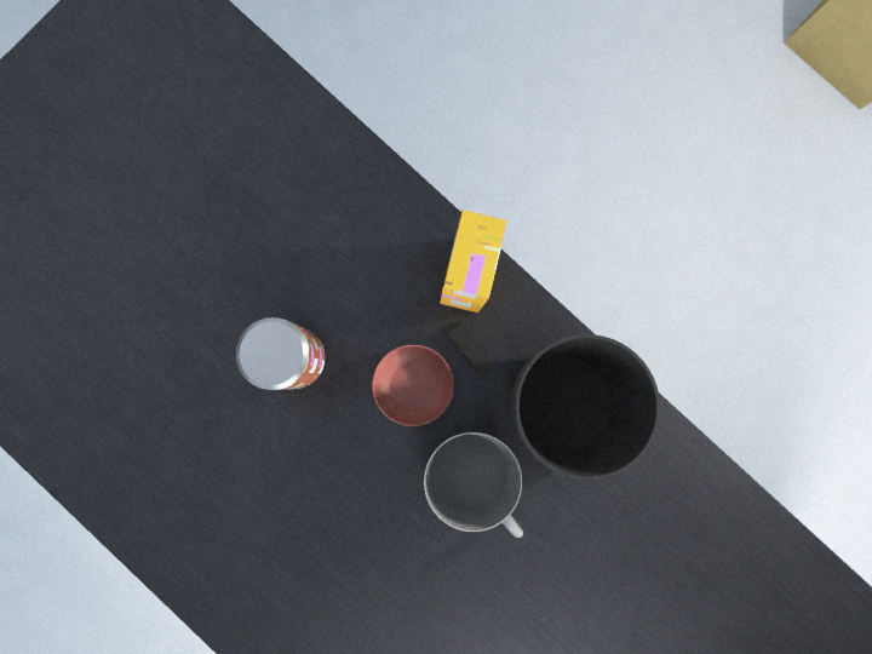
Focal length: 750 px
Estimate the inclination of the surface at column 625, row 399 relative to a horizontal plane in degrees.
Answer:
Approx. 79 degrees.
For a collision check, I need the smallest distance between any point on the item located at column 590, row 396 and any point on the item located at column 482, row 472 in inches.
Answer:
Approx. 0.5 inches.
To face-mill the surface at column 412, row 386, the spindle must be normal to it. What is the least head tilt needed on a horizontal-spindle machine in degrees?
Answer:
Approx. 90 degrees.
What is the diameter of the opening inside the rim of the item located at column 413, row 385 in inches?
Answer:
Approx. 3.2 inches.
